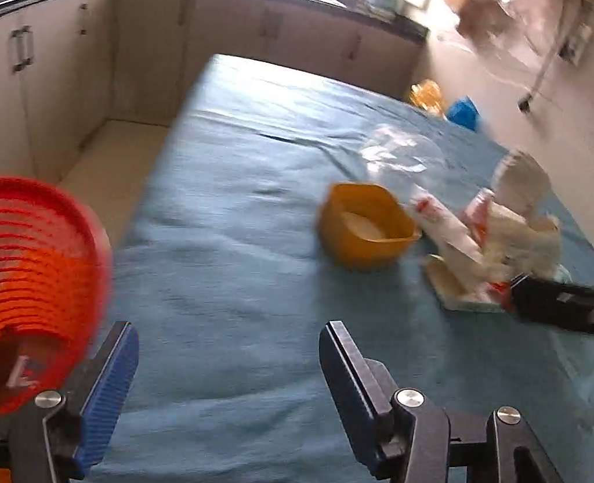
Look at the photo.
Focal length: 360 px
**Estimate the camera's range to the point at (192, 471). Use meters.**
The point at (192, 471) sits about 0.126 m away.

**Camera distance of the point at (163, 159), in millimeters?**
About 276 mm from the camera.

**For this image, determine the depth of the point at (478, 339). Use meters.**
Maybe 0.243 m.

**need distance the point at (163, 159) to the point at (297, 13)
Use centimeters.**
My estimate is 142.2 cm.

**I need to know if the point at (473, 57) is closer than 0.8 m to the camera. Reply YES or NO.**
NO

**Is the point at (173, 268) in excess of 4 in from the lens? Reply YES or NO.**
YES

